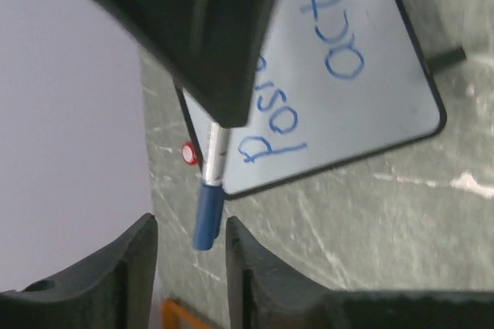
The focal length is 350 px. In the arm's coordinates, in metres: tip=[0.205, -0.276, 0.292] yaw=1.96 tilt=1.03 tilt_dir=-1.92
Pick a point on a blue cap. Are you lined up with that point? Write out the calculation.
Blue cap: pixel (211, 198)
Where the gripper would land if lowered straight down: (438, 145)
Error right in the image ≈ -0.010 m
Error up in the image ≈ 0.002 m
Image right, in the arm's axes = (cos(yaw), sin(yaw)) = (cos(1.96), sin(1.96)) = (-0.379, 0.925)
Image up, in the arm's axes = (-sin(yaw), cos(yaw)) = (-0.925, -0.379)
Move = error right * image right + error up * image up = -0.010 * (-0.379, 0.925) + 0.002 * (-0.925, -0.379) = (0.002, -0.010) m
Target = tip + move = (0.205, -0.276) + (0.002, -0.010) = (0.207, -0.286) m
Length of the move = sqrt(0.002^2 + (-0.010)^2) = 0.010 m
Lined up (within 0.02 m)? 0.010 < 0.02, so yes
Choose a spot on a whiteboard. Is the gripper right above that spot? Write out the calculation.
Whiteboard: pixel (347, 101)
Where the gripper would land if lowered straight down: (438, 145)
Error right in the image ≈ -0.045 m
Error up in the image ≈ 0.040 m
Image right, in the arm's axes = (cos(yaw), sin(yaw)) = (cos(1.96), sin(1.96)) = (-0.379, 0.925)
Image up, in the arm's axes = (-sin(yaw), cos(yaw)) = (-0.925, -0.379)
Move = error right * image right + error up * image up = -0.045 * (-0.379, 0.925) + 0.040 * (-0.925, -0.379) = (-0.020, -0.057) m
Target = tip + move = (0.205, -0.276) + (-0.020, -0.057) = (0.185, -0.333) m
Length of the move = sqrt((-0.020)^2 + (-0.057)^2) = 0.060 m
Lined up (within 0.02 m)? 0.060 >= 0.02, so no
